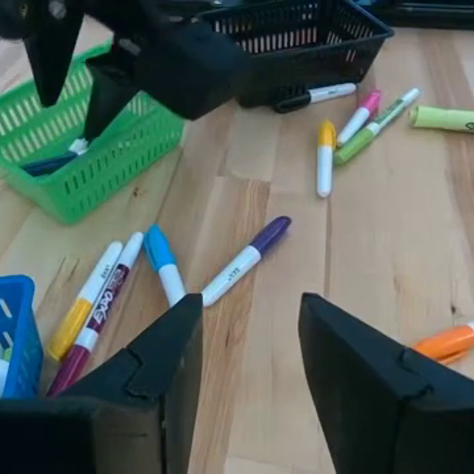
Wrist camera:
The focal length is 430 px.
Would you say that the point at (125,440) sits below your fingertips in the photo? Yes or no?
Yes.
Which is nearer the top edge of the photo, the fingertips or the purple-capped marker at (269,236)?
The purple-capped marker at (269,236) is nearer the top of the photo than the fingertips.
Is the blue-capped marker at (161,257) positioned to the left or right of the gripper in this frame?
My answer: left.
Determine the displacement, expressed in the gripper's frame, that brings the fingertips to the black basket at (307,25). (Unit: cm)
Shift 8.9 centimetres to the right, 11.9 centimetres up and 41.9 centimetres forward.
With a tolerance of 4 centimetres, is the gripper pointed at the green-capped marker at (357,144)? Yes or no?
No.
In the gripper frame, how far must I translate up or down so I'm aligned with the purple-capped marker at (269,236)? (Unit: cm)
It's 3.9 centimetres down in the gripper's frame.
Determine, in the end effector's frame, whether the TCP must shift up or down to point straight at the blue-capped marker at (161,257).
You'd move down.
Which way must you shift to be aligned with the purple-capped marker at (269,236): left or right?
I'm going with right.
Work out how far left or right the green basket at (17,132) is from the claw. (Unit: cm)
17.0 centimetres to the left, roughly.
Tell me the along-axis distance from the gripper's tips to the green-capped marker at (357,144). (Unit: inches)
Roughly 10.1 inches.
